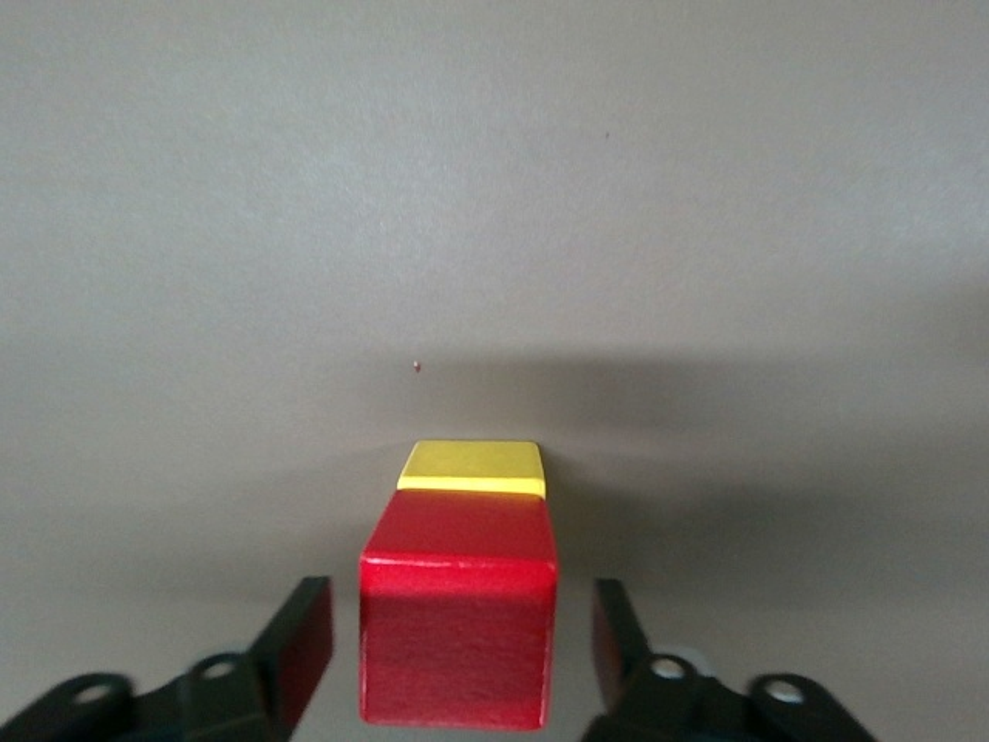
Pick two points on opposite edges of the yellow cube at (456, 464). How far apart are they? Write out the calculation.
True size ~ 4.8 cm
Opposite edges: (406, 462), (541, 469)
Apparent size = sqrt((541 - 406)**2 + (469 - 462)**2) = 135 px
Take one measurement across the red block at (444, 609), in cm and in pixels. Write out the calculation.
True size ~ 4.6 cm
Opposite edges: (360, 606), (551, 613)
Apparent size = sqrt((551 - 360)**2 + (613 - 606)**2) = 191 px
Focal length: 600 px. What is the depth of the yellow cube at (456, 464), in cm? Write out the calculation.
Depth = focal length * true size / apparent size = 600 * 4.8 / 135 = 21.3 cm
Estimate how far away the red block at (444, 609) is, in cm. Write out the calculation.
Depth = focal length * true size / apparent size = 600 * 4.6 / 191 = 14.5 cm
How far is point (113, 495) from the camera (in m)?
0.248
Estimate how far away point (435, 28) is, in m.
0.219
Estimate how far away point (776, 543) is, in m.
0.254
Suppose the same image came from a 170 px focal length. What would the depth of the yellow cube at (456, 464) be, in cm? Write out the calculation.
Depth = focal length * true size / apparent size = 170 * 4.8 / 135 = 6.0 cm
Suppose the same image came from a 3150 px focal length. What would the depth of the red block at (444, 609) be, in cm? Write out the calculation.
Depth = focal length * true size / apparent size = 3150 * 4.6 / 191 = 75.9 cm
